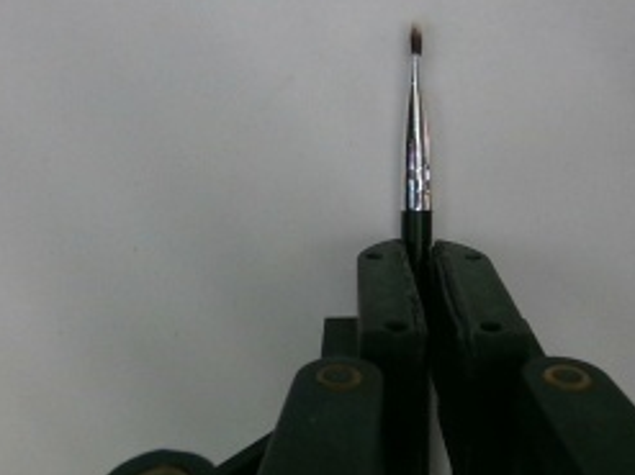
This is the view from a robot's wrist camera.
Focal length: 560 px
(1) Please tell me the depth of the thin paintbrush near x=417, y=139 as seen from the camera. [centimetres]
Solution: Approximately 10.9 centimetres
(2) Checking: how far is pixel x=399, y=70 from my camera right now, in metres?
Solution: Approximately 0.112 metres
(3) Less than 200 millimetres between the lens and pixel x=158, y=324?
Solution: Yes
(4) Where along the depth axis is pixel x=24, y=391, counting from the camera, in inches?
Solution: Approximately 4.6 inches
